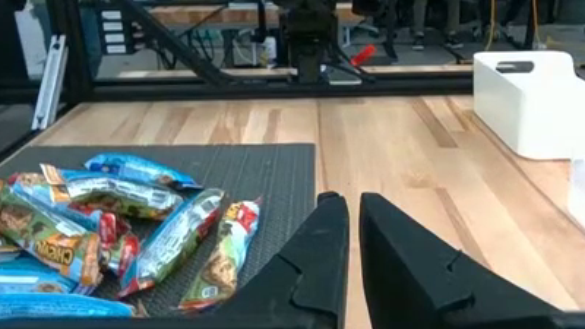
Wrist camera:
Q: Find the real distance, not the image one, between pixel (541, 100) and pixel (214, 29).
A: 139.4cm
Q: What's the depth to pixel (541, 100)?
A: 49.4cm
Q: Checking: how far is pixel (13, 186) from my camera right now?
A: 42.0cm
